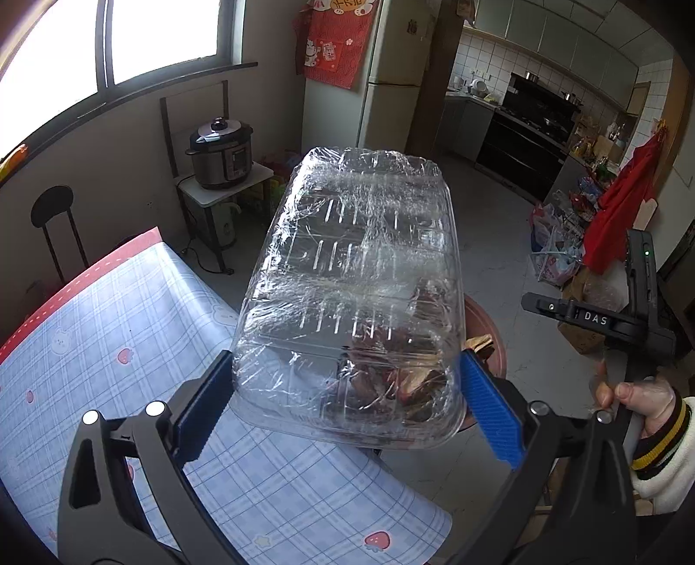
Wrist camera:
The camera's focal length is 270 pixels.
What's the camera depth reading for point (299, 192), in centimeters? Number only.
13.9
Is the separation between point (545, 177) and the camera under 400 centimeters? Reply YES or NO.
YES.
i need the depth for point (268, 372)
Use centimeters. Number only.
9.8
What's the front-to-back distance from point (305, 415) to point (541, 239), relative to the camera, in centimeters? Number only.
162.5
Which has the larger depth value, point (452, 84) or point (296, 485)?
point (452, 84)
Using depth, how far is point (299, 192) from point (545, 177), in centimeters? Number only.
312.0
